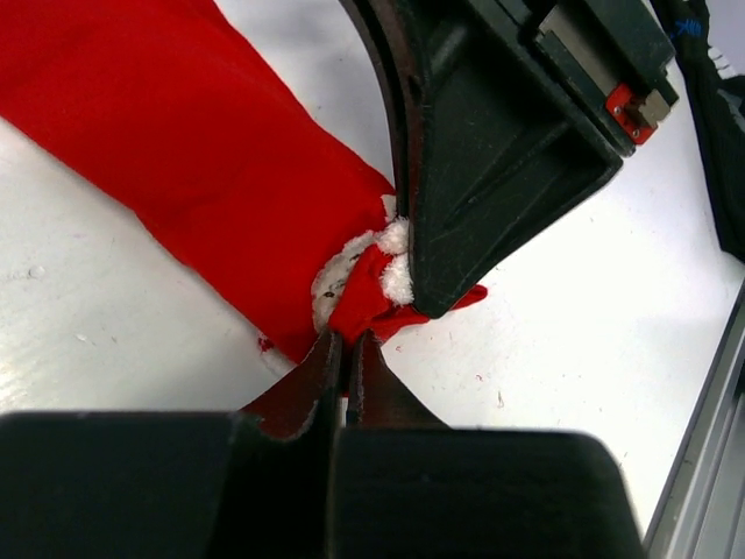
<question>I need to center on the fabric at x=146, y=93. Shift left or right?</question>
<answer>left</answer>
<question>how far do the fingers have to go forward to get to the fabric at x=146, y=93
A rough figure will do.</question>
<answer>54 mm</answer>
